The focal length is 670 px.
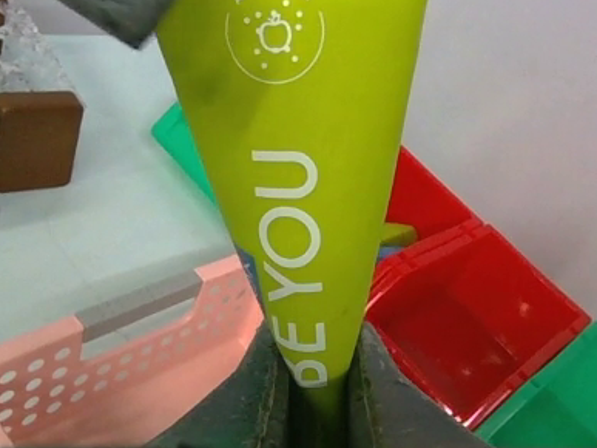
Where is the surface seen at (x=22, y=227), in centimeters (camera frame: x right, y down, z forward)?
(-20.0, 0.3, 48.9)

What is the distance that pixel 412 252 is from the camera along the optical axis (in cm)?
50.1

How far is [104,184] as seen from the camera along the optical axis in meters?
0.553

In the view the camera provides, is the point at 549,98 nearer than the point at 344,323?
No

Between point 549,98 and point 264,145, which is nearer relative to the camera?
point 264,145

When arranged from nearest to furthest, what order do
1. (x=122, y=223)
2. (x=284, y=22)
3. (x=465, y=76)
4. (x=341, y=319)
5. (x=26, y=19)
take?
(x=284, y=22) < (x=341, y=319) < (x=122, y=223) < (x=26, y=19) < (x=465, y=76)

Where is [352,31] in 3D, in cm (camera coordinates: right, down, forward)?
(0.7, -2.4, 8.4)

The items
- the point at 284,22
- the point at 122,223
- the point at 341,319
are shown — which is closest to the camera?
the point at 284,22

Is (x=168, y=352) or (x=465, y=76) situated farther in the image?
(x=465, y=76)

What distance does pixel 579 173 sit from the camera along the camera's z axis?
0.622m

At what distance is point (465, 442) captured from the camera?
80mm

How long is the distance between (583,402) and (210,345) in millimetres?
320

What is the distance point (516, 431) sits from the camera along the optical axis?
50.9 cm

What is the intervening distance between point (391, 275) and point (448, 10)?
356 mm

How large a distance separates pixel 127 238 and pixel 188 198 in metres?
0.078

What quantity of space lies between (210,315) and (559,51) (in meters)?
0.419

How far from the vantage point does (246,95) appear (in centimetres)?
8.8

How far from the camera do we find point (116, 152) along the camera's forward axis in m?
0.592

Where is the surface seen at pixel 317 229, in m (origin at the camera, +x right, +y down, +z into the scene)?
(0.003, 0.001, 0.097)

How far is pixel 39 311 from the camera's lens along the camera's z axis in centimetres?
44.0

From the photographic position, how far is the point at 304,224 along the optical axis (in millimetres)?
97
